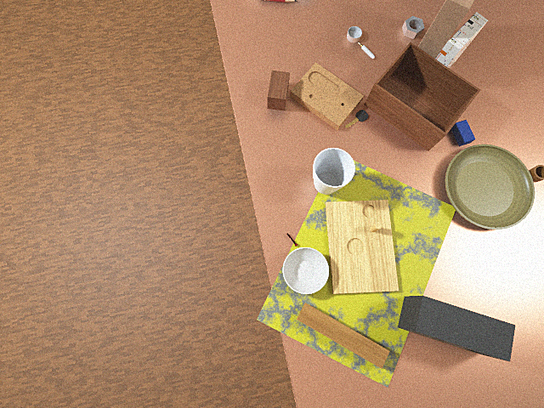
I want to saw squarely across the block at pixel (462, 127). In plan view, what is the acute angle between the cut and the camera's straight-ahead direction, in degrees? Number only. 72
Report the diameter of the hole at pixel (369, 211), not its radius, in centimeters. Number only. 2.6
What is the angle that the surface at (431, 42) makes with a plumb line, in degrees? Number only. 0
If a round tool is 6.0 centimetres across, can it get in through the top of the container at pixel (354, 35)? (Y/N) N.
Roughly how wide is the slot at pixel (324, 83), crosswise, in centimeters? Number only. 3.1
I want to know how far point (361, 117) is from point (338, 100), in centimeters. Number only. 6.0
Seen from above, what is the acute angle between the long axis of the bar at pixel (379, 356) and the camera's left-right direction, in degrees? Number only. 29
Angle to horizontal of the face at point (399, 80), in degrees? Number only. 0
